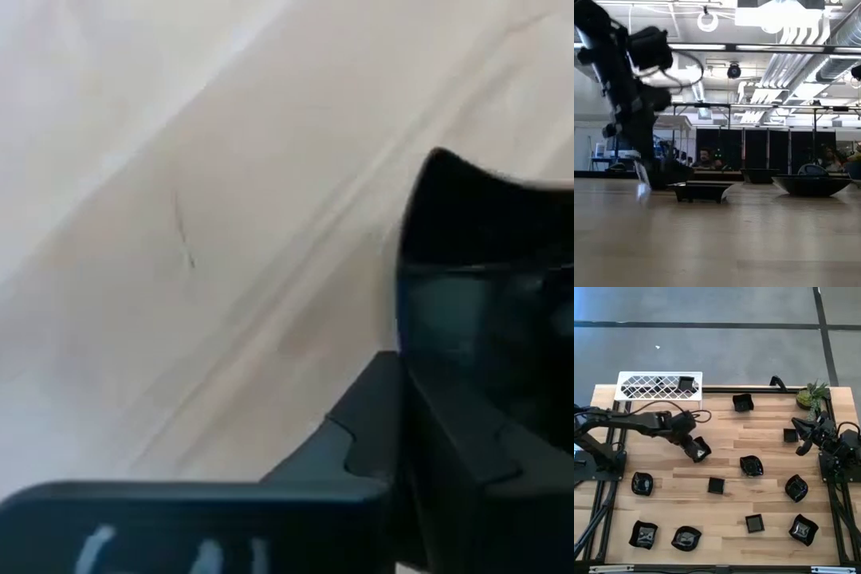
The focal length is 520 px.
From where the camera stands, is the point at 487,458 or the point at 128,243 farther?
the point at 128,243

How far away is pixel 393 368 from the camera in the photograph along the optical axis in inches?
3.67

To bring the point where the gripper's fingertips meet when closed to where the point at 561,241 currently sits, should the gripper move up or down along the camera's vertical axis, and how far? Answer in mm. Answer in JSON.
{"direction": "up", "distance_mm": 33}

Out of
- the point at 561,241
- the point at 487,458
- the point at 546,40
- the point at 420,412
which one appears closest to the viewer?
the point at 487,458

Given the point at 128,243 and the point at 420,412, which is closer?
the point at 420,412

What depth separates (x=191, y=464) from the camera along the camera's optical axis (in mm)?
146

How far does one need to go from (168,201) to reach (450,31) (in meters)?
0.103

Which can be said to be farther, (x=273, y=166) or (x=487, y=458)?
(x=273, y=166)

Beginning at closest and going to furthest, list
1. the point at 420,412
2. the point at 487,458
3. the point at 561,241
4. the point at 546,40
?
the point at 487,458
the point at 420,412
the point at 561,241
the point at 546,40

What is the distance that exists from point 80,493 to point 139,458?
11.6 centimetres

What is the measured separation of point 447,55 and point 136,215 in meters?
0.107

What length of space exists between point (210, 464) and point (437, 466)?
8.6cm

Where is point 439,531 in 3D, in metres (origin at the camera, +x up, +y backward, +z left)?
(-0.037, -0.074, -0.023)

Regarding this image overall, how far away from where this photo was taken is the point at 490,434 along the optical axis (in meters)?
0.067

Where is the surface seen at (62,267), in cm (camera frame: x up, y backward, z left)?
(0.5, -14.7, 5.9)

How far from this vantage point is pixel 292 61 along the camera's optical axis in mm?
155

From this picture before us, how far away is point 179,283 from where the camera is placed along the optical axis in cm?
14.9

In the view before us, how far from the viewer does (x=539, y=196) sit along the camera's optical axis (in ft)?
0.460

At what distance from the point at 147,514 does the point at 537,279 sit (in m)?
0.129

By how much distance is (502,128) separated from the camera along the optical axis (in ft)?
0.521

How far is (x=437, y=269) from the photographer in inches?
5.39

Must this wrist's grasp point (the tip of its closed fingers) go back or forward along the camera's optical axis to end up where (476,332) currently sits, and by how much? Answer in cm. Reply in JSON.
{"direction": "forward", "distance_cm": 2.8}

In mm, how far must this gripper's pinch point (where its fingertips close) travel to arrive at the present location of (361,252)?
55

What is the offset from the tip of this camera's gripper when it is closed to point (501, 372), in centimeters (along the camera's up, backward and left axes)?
(-0.3, -2.6, -3.2)

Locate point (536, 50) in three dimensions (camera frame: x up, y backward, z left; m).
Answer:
(0.079, -0.161, -0.082)

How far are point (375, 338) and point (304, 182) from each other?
5.1cm

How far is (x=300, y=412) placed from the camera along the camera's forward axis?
0.148 meters
